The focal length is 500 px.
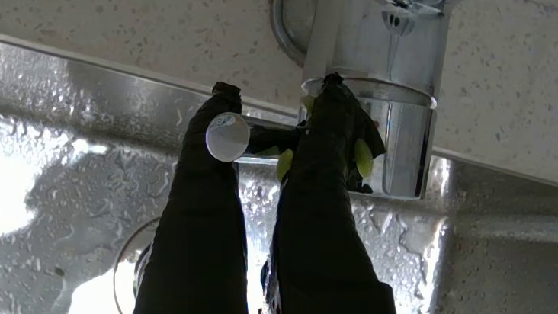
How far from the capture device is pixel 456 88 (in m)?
0.239

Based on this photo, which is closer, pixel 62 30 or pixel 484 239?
pixel 62 30

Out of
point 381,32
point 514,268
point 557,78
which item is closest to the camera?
point 381,32

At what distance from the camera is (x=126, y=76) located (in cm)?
20.2

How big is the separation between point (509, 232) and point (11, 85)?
0.383m

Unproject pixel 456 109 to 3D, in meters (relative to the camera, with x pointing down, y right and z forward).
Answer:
(-0.022, 0.079, 0.240)

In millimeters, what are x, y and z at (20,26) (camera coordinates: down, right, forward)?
(-53, -104, 185)

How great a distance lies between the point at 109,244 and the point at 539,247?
0.325 meters

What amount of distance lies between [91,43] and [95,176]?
20.6 cm

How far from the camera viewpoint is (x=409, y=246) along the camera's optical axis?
455 millimetres

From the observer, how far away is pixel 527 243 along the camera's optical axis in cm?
40.8

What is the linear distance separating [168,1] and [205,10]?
1.6cm

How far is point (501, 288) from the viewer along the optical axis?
42.6 cm

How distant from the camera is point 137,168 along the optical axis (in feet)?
1.269

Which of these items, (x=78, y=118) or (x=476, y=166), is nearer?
(x=476, y=166)

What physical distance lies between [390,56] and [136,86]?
11.3 centimetres

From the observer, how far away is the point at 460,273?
1.514 feet

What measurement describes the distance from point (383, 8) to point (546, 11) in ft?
0.425

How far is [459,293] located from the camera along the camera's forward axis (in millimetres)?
460

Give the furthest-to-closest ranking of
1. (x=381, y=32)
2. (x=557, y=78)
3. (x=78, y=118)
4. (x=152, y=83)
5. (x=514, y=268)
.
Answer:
(x=514, y=268) → (x=78, y=118) → (x=557, y=78) → (x=152, y=83) → (x=381, y=32)

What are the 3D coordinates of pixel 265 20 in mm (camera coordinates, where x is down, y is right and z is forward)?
(-58, -6, 210)

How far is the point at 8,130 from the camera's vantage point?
13.99 inches

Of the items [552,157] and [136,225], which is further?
[136,225]
